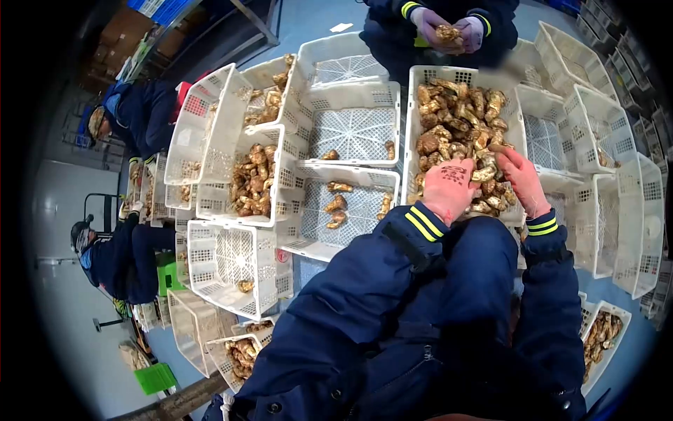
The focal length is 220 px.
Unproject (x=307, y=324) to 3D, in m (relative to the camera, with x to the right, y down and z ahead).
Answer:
(-0.055, 0.141, 0.235)

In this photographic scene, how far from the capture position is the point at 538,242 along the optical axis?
274 millimetres

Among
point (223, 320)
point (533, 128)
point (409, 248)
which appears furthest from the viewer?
point (223, 320)

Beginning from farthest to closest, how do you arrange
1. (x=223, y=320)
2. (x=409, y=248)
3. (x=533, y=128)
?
1. (x=223, y=320)
2. (x=533, y=128)
3. (x=409, y=248)

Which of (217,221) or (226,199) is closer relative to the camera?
(217,221)

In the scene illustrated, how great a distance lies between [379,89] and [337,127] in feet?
0.867

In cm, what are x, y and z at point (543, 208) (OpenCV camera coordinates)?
(33.0, -0.4, 26.3)

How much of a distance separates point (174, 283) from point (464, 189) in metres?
1.618

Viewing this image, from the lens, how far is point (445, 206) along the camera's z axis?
28.8 centimetres

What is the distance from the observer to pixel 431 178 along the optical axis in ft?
1.085

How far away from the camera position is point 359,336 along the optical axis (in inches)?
10.38

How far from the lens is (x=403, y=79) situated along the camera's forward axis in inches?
27.48

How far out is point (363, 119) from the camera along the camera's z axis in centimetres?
91.6

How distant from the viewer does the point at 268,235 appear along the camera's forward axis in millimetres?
802

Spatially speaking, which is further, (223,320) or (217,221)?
(223,320)

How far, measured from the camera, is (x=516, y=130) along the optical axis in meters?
0.457

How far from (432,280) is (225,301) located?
844 mm

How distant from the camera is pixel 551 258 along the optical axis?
0.238m

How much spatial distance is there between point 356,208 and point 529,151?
0.834 meters

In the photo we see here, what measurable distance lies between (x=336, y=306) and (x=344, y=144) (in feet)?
2.565

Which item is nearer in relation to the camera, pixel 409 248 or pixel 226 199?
pixel 409 248

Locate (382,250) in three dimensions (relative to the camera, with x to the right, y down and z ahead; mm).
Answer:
(40, 53, 284)

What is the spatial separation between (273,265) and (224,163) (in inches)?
17.21
